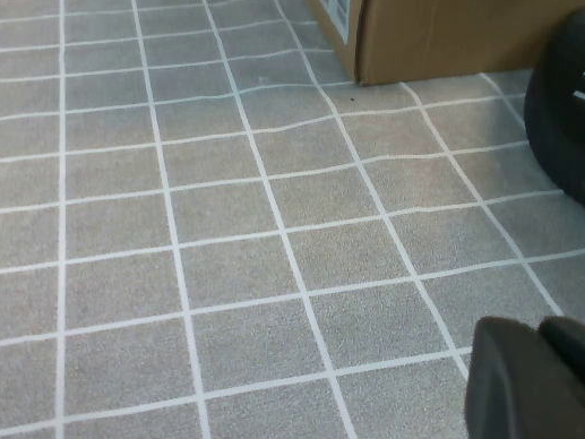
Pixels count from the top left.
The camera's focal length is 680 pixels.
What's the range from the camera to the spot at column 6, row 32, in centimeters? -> 43.9 centimeters
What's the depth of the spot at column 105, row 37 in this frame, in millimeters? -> 437 millimeters
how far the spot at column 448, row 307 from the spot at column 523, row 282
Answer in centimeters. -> 3.6 centimeters
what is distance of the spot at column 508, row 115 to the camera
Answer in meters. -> 0.380 meters
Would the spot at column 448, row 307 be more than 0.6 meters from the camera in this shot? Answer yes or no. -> no
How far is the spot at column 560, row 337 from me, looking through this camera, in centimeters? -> 10.3 centimeters
